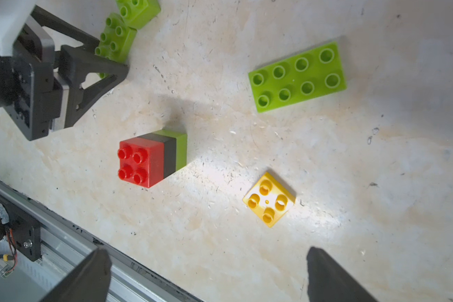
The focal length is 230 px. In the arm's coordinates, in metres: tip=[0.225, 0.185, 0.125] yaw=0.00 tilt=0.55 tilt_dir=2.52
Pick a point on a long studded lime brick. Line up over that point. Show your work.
Long studded lime brick: at (306, 77)
Where the gripper would land: (271, 166)
Error right in the picture: about 0.025 m
Error up in the picture: about 0.069 m
Picture right, in the arm's axes = (cos(yaw), sin(yaw)) = (cos(0.00), sin(0.00)) = (1.000, 0.000)
Picture up, in the arm's axes = (-sin(yaw), cos(yaw)) = (0.000, 1.000)
Move = error right * picture right + error up * picture up = 0.025 * (1.000, 0.000) + 0.069 * (0.000, 1.000) = (0.025, 0.069) m
Goal = tip + move = (0.225, 0.185) + (0.025, 0.069) = (0.250, 0.254) m
Length of the move = sqrt(0.025^2 + 0.069^2) = 0.073 m
Lined up already (within 0.02 m)? 0.073 >= 0.02, so no
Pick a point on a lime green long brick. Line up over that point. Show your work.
Lime green long brick: at (182, 138)
Where the gripper would land: (271, 166)
Error right in the picture: about -0.083 m
Error up in the picture: about 0.015 m
Picture right, in the arm's axes = (cos(yaw), sin(yaw)) = (cos(0.00), sin(0.00)) = (1.000, 0.000)
Picture up, in the arm's axes = (-sin(yaw), cos(yaw)) = (0.000, 1.000)
Move = error right * picture right + error up * picture up = -0.083 * (1.000, 0.000) + 0.015 * (0.000, 1.000) = (-0.083, 0.015) m
Goal = tip + move = (0.225, 0.185) + (-0.083, 0.015) = (0.142, 0.200) m
Length of the move = sqrt((-0.083)^2 + 0.015^2) = 0.084 m
Lined up already (within 0.02 m)? 0.084 >= 0.02, so no
